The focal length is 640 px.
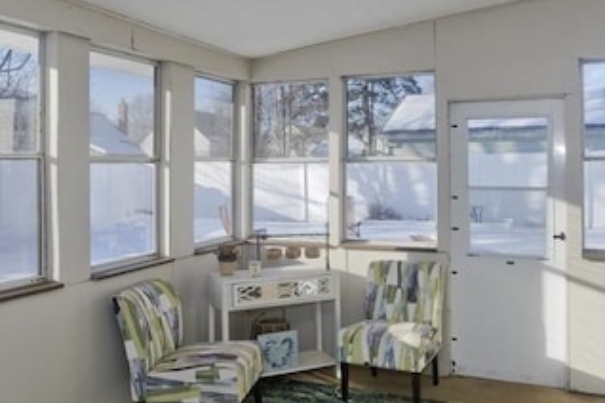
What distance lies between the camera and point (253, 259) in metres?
4.83

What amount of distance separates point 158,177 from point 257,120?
1.28 meters

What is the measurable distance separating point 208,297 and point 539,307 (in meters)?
2.22

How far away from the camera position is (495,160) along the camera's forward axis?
177 inches

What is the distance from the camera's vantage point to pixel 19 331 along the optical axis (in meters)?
2.94

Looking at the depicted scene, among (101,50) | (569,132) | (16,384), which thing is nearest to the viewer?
(16,384)

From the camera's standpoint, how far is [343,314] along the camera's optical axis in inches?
189

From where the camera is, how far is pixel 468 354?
456cm

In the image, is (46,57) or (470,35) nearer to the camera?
(46,57)

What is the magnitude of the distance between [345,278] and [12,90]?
271cm

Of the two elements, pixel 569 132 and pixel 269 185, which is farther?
pixel 269 185

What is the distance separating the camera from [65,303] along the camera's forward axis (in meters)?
3.23

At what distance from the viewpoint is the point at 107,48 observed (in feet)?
11.8

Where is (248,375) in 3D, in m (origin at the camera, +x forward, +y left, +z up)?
(3.49, 0.30, -0.94)

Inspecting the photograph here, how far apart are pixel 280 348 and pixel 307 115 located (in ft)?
5.94

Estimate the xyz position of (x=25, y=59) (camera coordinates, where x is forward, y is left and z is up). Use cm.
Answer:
(308, 137, 70)

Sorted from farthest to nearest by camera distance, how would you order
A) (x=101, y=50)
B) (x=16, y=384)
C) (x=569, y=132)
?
(x=569, y=132) > (x=101, y=50) > (x=16, y=384)

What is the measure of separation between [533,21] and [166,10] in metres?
2.43

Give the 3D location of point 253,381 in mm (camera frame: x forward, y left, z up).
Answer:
(3623, 277, -1003)

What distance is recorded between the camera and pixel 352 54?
4781mm

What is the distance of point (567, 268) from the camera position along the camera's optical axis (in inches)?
169

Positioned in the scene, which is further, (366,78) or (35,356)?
(366,78)

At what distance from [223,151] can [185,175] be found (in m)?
0.67
